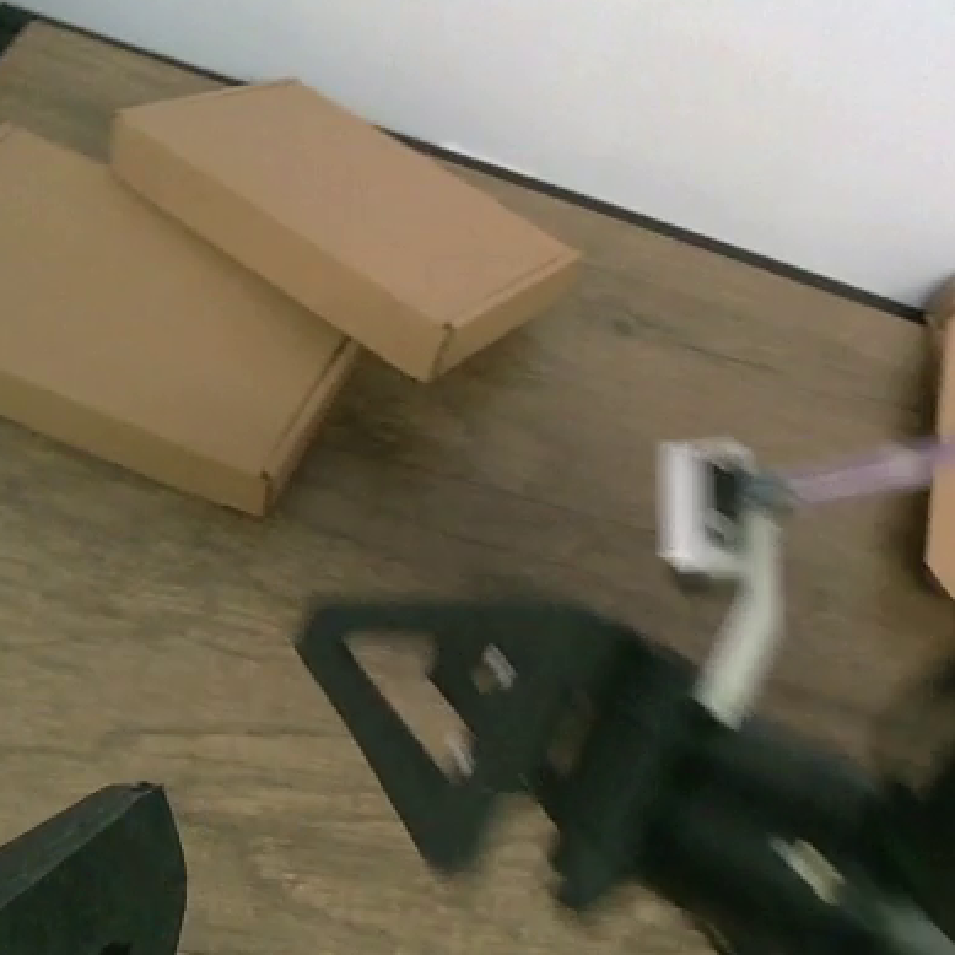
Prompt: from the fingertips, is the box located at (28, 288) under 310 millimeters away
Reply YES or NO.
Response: NO

